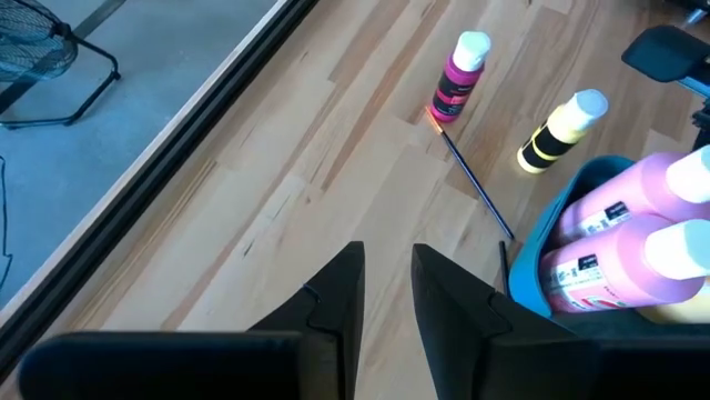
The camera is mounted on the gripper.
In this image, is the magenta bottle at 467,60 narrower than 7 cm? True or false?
true
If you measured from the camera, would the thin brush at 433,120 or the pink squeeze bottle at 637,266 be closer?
the pink squeeze bottle
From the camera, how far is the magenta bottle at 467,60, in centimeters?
30.3 cm
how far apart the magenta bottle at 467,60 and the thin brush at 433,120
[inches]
3.5 in
